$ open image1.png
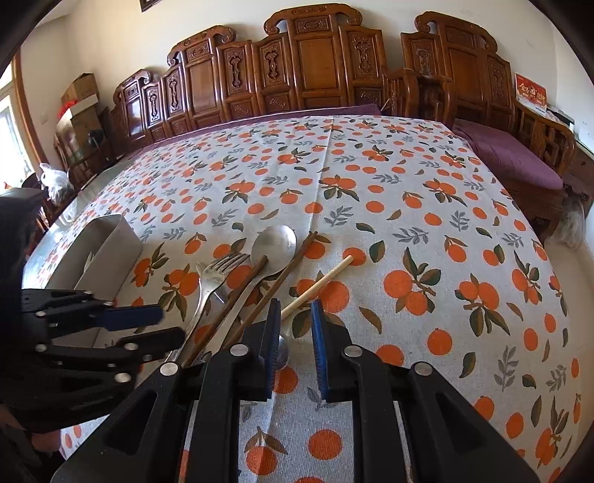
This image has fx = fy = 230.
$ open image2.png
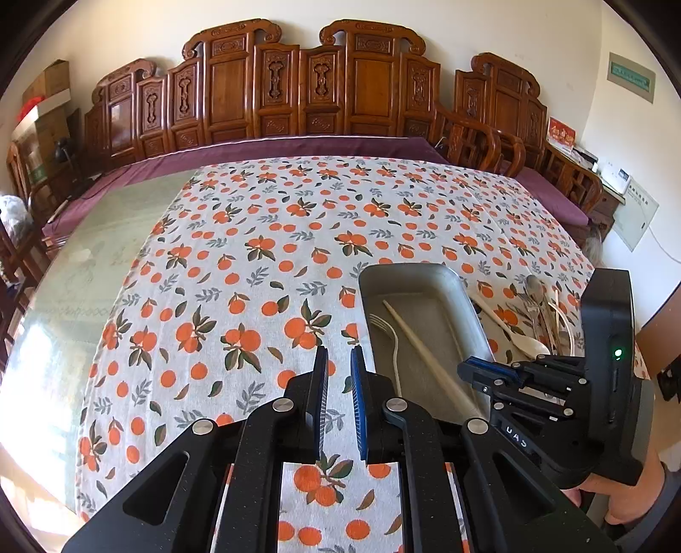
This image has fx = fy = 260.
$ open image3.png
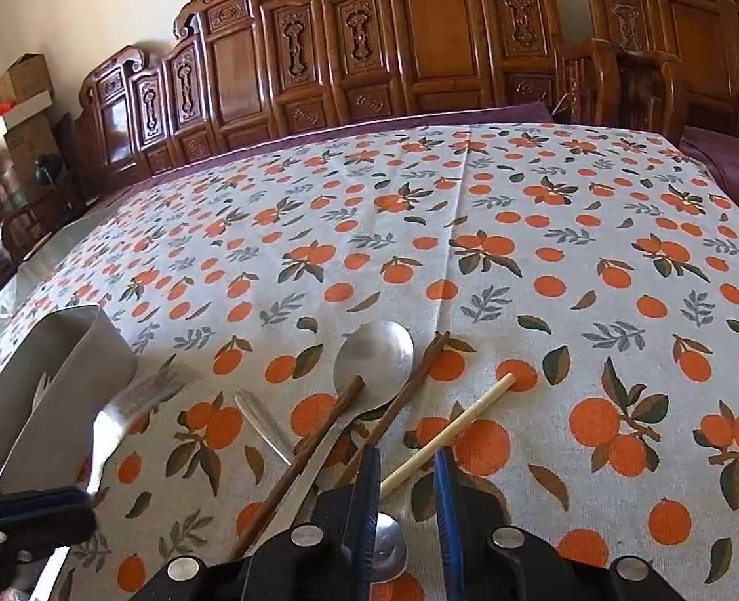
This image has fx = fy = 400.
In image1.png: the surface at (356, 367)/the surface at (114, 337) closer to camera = The surface at (356, 367).
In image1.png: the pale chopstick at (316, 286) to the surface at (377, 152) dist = 10.7 in.
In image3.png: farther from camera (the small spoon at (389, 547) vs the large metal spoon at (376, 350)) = The large metal spoon.
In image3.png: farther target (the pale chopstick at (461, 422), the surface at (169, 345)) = The surface at (169, 345).
